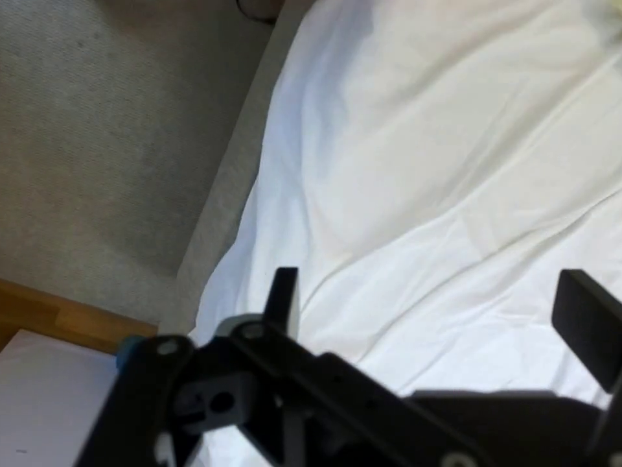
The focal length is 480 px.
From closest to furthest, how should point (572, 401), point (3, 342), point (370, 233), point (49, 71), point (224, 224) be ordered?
point (572, 401), point (370, 233), point (224, 224), point (49, 71), point (3, 342)

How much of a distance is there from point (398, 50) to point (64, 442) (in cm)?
101.5

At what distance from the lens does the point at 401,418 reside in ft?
0.256

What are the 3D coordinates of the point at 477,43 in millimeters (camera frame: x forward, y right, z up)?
(483, 171, 195)

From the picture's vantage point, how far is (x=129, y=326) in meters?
1.288

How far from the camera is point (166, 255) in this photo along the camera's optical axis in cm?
122.8

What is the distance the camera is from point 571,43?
485 millimetres

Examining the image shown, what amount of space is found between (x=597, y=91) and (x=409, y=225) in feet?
0.810

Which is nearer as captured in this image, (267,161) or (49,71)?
(267,161)

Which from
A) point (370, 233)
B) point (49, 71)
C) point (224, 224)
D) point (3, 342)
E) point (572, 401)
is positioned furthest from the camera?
point (3, 342)

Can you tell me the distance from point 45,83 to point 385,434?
122.4cm

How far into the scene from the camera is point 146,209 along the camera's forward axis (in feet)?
3.897

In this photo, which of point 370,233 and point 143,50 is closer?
point 370,233

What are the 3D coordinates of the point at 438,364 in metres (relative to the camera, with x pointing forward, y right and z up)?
(0.597, 0.163, -0.167)

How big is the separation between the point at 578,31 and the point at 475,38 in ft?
0.358

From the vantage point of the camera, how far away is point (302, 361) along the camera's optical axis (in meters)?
0.097

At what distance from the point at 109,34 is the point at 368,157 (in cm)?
82.9

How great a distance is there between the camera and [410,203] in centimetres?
52.3

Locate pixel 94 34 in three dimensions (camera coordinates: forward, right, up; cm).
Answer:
(106.2, -47.0, 43.2)

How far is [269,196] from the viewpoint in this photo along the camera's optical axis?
54.9 centimetres

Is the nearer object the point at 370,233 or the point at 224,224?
the point at 370,233

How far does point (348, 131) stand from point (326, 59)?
91mm

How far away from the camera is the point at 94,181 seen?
1158 mm
